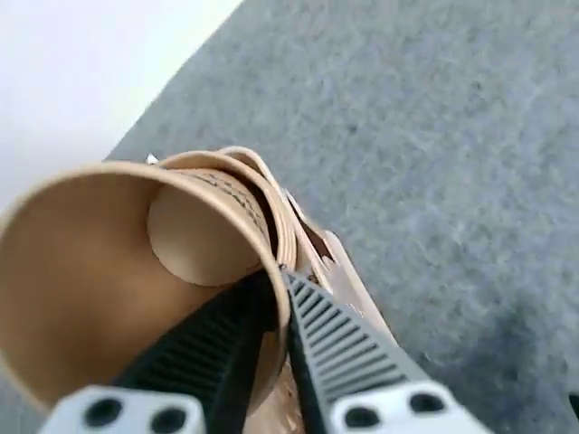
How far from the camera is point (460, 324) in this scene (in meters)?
0.269

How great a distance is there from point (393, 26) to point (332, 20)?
0.049 metres

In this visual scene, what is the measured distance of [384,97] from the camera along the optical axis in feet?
1.018

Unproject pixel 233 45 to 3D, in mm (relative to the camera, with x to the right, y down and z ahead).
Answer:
(-47, -148, 353)

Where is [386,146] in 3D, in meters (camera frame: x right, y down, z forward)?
(0.073, -0.053, 0.303)

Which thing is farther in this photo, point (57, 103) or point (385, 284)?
point (57, 103)

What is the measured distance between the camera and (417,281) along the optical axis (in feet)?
0.922

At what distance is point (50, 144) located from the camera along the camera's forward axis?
374mm

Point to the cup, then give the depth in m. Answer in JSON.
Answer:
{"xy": [81, 298], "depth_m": 0.141}

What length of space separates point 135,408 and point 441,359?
9.48 inches

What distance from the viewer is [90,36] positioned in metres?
0.339

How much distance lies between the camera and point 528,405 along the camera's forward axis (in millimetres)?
250

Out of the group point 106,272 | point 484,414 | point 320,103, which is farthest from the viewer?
point 320,103

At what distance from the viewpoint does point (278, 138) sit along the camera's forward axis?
0.328m

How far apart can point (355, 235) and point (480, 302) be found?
0.092 metres

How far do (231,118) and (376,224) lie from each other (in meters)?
0.150

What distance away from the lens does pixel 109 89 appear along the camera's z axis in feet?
1.235

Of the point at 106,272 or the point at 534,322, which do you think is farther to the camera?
the point at 534,322
